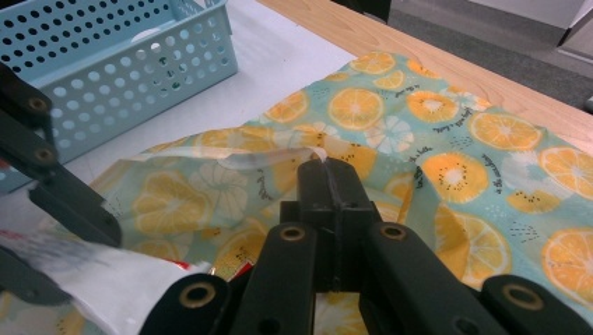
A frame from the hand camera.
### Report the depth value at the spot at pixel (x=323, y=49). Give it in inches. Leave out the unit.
14.4

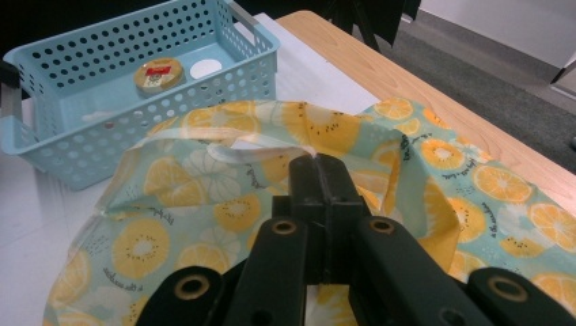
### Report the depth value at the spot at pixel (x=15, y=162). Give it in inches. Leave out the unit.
14.5

